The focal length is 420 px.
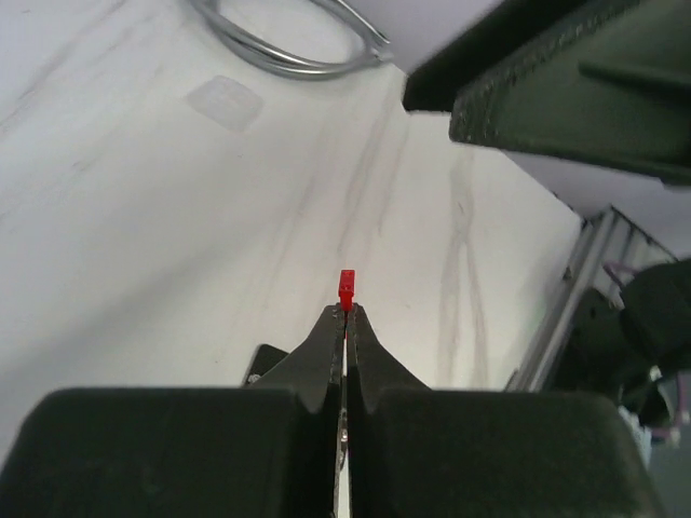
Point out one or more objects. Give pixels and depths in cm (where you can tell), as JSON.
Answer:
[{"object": "small clear square lid", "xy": [224, 101]}, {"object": "fuse box", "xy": [266, 360]}, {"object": "cable", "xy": [289, 49]}, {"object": "tiny red fuse", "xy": [347, 288], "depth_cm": 15.0}]

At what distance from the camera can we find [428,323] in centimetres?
39.8

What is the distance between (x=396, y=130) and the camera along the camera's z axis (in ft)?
1.83

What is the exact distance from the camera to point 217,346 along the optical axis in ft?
1.03

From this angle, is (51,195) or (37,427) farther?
(51,195)

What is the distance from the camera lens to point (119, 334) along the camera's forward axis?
0.29m

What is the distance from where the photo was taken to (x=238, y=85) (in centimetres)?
48.8

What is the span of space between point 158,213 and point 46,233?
0.264 ft

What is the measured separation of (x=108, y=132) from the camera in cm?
38.4

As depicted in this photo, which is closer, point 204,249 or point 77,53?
point 204,249

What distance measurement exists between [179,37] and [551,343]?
0.55m

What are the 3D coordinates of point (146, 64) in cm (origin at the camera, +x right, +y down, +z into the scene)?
(-21.5, -21.2, 45.1)

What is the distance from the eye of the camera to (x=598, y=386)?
417 millimetres

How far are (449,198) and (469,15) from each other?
11.67 inches

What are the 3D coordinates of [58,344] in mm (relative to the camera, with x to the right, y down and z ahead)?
(-188, 55, 275)

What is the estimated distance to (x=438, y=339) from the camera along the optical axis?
1.286 feet

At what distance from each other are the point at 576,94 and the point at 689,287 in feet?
1.07

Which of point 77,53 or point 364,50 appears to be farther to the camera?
point 364,50
